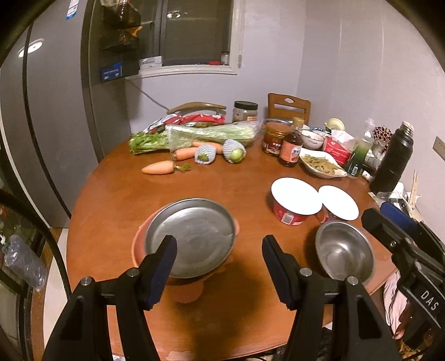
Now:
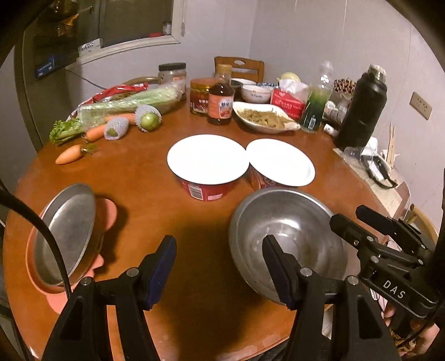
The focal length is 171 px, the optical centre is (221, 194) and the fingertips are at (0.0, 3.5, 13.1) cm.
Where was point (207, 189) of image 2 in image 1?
[298, 217]
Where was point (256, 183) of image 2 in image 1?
[322, 216]
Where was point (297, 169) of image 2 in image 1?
[348, 209]
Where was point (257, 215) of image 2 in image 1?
[325, 237]
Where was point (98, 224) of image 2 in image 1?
[234, 232]
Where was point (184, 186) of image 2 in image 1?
[277, 213]
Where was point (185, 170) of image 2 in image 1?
[286, 202]
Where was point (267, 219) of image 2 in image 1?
[330, 241]
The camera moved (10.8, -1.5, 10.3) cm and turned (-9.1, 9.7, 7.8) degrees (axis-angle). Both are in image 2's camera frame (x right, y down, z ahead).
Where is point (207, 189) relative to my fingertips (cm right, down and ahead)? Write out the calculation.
Same point in image 1: (298, 217)
Lens distortion: too large to triangulate
Estimated depth ≈ 21.4 cm
Right of the camera = (x - centre x) × depth / focal length = (207 - 221) × 21.4 / 171 = -1.8 cm
Down from the camera = (y - centre y) × depth / focal length = (189 - 194) × 21.4 / 171 = -0.6 cm
From the fingertips = (right, down, depth) - fingertips = (-1.8, -0.6, 21.4) - (0.0, 3.5, 13.1) = (-1.8, -4.1, 8.3) cm
Is that point where the fingertips would close? no
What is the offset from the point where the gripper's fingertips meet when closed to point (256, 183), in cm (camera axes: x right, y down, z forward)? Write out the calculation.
Same point in image 1: (322, 216)
Lens distortion: too large to triangulate
Estimated depth ≈ 24.7 cm
Right of the camera = (x - centre x) × depth / focal length = (256 - 221) × 24.7 / 171 = 5.1 cm
Down from the camera = (y - centre y) × depth / focal length = (183 - 194) × 24.7 / 171 = -1.6 cm
From the fingertips = (right, down, depth) - fingertips = (5.1, -1.6, 24.7) - (0.0, 3.5, 13.1) = (5.1, -5.1, 11.6) cm
Is that point where the fingertips would close? no
